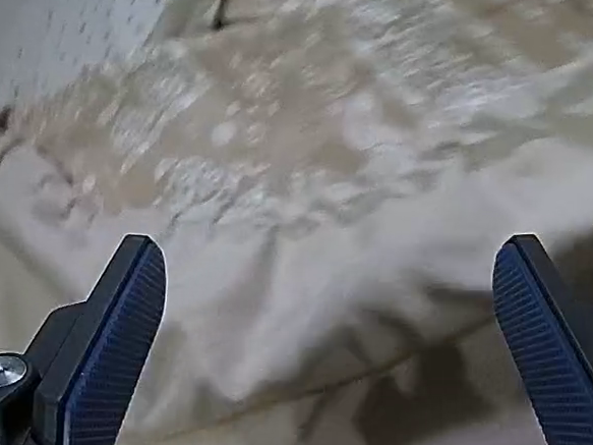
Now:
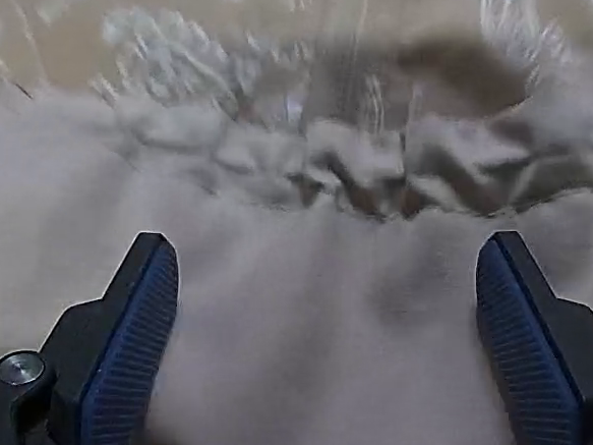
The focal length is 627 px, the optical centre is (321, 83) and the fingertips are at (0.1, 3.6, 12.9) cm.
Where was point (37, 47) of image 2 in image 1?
[119, 188]
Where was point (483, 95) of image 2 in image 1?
[347, 167]
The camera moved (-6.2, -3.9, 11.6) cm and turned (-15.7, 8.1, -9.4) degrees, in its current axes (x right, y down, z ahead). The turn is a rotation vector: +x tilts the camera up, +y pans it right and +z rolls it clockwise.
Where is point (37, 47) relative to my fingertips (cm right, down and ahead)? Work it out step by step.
Match in image 1: (119, 188)
Lens distortion: too large to triangulate
Depth ~ 17.8 cm
Right of the camera ~ -8.7 cm
Down from the camera ~ -1.1 cm
Offset = (right, down, depth) - fingertips = (-8.7, -1.1, 17.8) - (0.1, 3.6, 12.9) = (-8.8, -4.7, 4.9) cm
If I closed now, would that point be between the fingertips? no
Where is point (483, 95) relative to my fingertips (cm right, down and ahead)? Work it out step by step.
Match in image 1: (347, 167)
Lens distortion: small
Corrected for the turn = (347, 167) rotated by (15.7, -8.1, 9.4) degrees = (258, -10)
Disparity in x = 258 - 483 = -225 px
Pixels from centre = 258 - 321 = -63 px
Depth = (focal length * move right - pixels from centre * move ahead) / disparity = (627 * (-6.2) - (-63) * 11.6) / (-225) = (-3887.4 - (-730.8)) / (-225) = -3156.6 / (-225) = 14.0 cm
Right of the camera = (x - centre x) * depth / focal length = (483 - 321) * 14.0 / 627 = 3.6 cm
Down from the camera = (y - centre y) * depth / focal length = (95 - 83) * 14.0 / 627 = 0.3 cm
Offset = (right, down, depth) - fingertips = (3.6, 0.3, 14.0) - (0.1, 3.6, 12.9) = (3.5, -3.3, 1.1) cm
If I closed now, would that point be between the fingertips? no
